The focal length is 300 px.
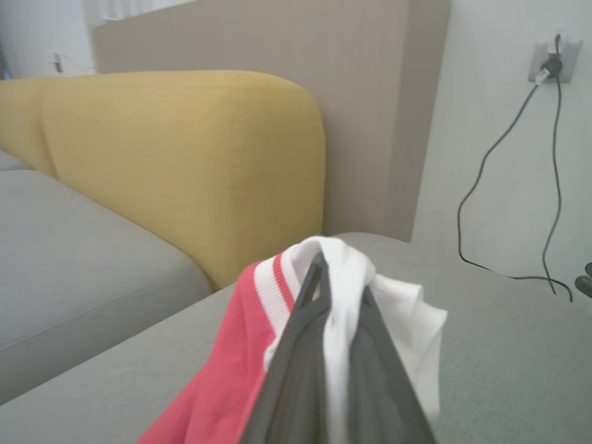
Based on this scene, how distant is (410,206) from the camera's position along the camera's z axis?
85.2cm

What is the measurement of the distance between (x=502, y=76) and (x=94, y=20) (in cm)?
168.3

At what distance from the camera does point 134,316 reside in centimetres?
51.9

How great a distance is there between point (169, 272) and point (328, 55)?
580mm

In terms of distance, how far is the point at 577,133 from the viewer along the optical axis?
1.826ft

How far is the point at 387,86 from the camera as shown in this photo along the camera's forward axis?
2.058 feet

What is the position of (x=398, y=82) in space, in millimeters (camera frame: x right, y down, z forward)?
(213, -289, 613)

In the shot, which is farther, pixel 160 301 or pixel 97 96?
pixel 97 96

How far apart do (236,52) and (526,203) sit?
2.827 ft

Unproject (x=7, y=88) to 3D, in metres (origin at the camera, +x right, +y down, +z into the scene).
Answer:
(-1.331, -0.617, 1.496)

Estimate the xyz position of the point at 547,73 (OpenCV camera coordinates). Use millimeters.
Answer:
(515, -309, 557)

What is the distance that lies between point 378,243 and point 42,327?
567mm

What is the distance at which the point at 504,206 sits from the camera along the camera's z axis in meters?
0.694

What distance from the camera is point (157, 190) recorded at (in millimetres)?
718

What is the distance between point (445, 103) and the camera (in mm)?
731

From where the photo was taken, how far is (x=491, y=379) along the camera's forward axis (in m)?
0.290

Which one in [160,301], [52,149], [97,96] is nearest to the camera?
[160,301]

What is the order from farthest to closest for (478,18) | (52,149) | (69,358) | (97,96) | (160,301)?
(52,149) > (97,96) > (478,18) > (160,301) > (69,358)

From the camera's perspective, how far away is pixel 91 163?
0.953 meters

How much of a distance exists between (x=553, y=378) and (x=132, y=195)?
0.903 m

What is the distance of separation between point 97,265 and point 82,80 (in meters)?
0.760

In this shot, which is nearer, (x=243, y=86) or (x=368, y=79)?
(x=243, y=86)

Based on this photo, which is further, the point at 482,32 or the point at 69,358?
the point at 482,32
